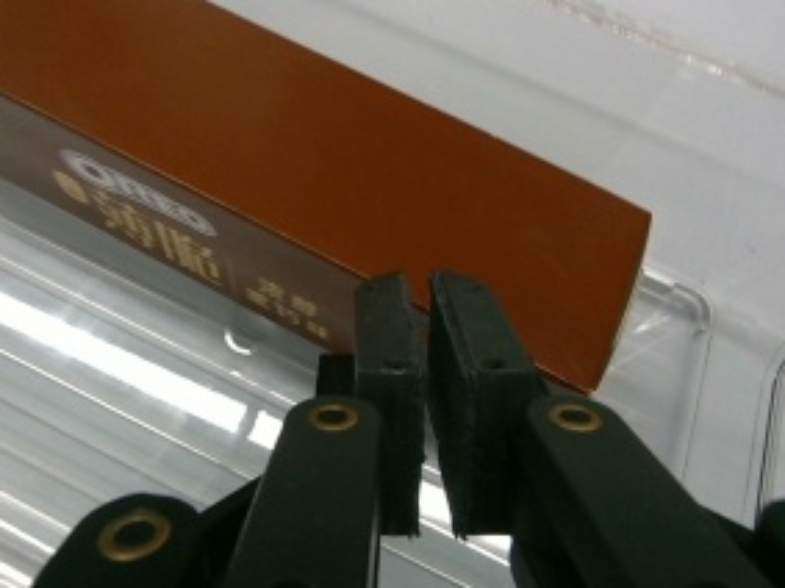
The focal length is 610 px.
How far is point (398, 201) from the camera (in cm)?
12.1
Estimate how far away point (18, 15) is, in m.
0.137
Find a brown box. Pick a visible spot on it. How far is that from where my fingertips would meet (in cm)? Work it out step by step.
Where the fingertips would meet: pixel (415, 317), depth: about 11.2 cm
Brown box: pixel (256, 165), depth: about 12.1 cm
Forward = object depth - fingertip depth = 12.1 - 11.2 = 0.9 cm
Right of the fingertips: about -3.1 cm
Down from the fingertips: about -3.0 cm
Distance = sqrt(forward^2 + right^2 + down^2) = sqrt(0.9^2 + (-3.1)^2 + (-3.0)^2) = 4.4 cm
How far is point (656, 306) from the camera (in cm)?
19.1
